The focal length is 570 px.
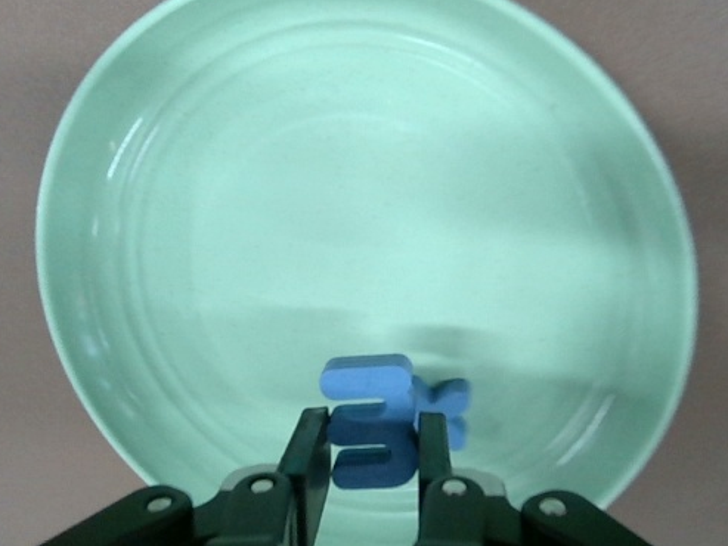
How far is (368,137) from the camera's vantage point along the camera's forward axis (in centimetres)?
17.5

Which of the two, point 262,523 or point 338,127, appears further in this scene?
point 338,127

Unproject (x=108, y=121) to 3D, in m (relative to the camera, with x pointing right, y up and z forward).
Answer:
(-0.078, 0.046, 0.178)

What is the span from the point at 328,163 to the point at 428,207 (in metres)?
0.035

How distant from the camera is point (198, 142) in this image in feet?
0.615

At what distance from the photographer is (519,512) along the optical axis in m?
0.115

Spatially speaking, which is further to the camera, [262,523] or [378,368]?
[378,368]

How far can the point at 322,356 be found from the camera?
205 millimetres

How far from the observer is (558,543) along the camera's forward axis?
100 millimetres

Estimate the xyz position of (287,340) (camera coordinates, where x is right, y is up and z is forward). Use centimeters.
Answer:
(-2.7, -2.4, 20.6)

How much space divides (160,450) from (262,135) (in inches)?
4.81

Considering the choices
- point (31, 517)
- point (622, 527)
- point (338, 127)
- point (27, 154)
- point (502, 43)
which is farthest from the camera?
point (31, 517)

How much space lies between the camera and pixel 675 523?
203 millimetres

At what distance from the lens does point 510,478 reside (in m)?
0.198

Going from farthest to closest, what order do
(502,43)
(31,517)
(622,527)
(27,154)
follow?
(31,517) → (27,154) → (502,43) → (622,527)

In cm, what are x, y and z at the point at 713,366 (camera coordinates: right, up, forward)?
(11.5, -3.1, 18.0)

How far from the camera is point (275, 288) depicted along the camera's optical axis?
201mm

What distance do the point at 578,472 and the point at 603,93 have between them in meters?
0.118

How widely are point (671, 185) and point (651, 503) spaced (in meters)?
0.127

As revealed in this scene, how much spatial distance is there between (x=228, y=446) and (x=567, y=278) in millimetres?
140

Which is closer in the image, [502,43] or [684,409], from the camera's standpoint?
[502,43]

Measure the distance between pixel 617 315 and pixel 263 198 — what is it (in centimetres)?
11.8

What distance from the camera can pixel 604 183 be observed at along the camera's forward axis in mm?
156
